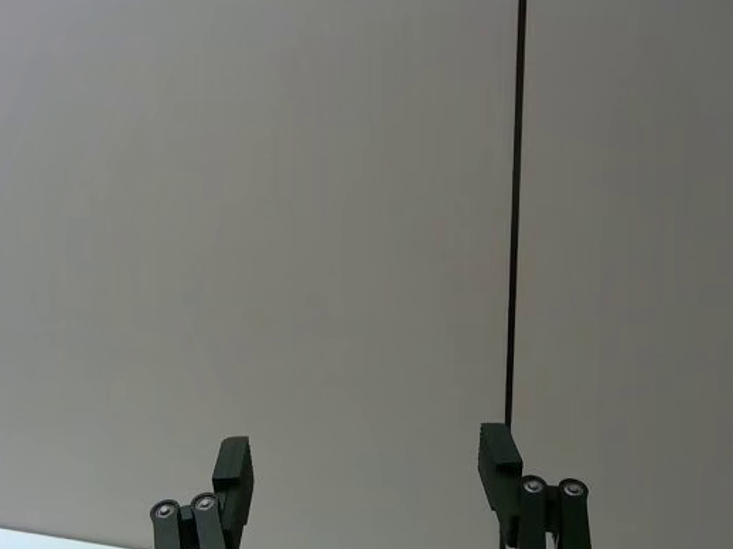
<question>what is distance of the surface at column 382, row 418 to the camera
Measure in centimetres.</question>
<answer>37.8 cm</answer>
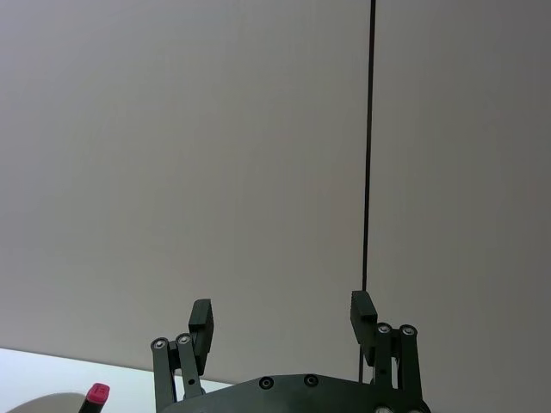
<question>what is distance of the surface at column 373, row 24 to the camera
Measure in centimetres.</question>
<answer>28.3 cm</answer>
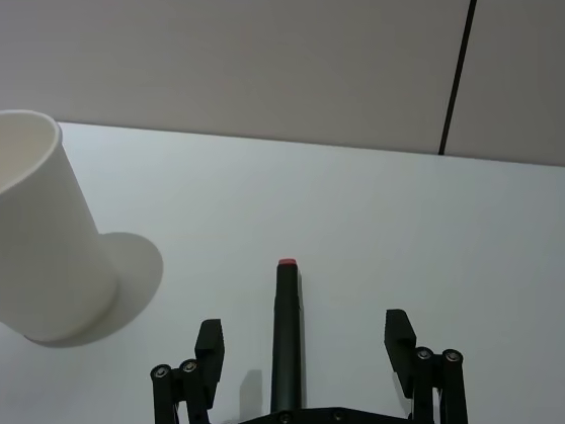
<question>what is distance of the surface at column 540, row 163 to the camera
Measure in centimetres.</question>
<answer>33.3 cm</answer>
